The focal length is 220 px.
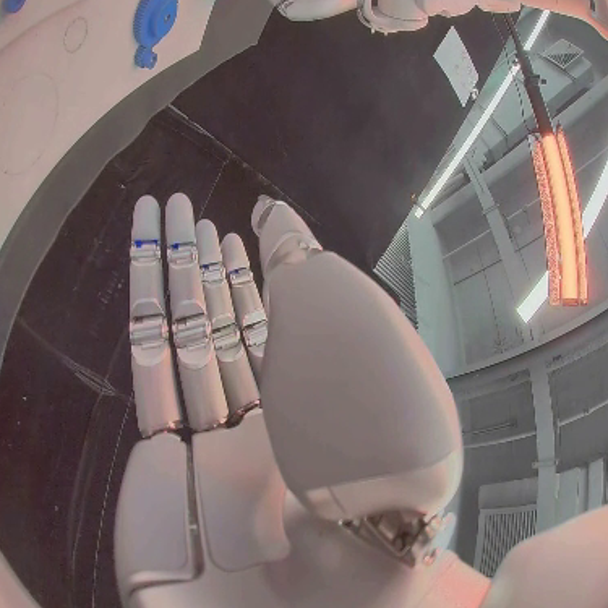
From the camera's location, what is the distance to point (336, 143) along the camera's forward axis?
2.787 ft

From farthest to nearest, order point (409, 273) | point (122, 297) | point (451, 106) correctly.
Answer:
point (409, 273) > point (451, 106) > point (122, 297)

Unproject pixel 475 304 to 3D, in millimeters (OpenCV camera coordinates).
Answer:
(2009, 47, 2095)

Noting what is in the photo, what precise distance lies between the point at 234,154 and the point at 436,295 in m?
2.128

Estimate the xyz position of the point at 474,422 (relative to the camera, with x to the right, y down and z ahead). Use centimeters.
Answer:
(175.3, 103.5, 176.3)

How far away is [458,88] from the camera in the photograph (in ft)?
2.376

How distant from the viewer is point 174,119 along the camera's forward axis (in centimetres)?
67.3

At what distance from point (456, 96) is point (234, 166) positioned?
1.158 meters

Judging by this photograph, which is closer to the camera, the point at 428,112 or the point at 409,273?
the point at 428,112

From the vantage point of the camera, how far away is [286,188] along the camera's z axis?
3.025 feet

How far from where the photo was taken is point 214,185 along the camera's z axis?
29.68 inches

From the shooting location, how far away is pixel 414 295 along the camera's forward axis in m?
1.693

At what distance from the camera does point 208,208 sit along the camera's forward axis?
2.384 feet

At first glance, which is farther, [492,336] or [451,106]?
[492,336]

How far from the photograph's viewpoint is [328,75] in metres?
0.698

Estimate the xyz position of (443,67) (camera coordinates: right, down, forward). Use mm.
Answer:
(692, -909, 674)

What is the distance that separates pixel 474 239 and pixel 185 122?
296.5cm

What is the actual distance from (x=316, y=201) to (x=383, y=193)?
1.137 feet

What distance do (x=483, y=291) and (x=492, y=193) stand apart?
3.255 feet

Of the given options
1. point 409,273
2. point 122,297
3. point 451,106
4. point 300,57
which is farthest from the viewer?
point 409,273

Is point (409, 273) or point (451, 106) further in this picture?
point (409, 273)

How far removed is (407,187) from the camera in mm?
991

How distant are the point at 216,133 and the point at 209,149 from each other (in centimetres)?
6.7
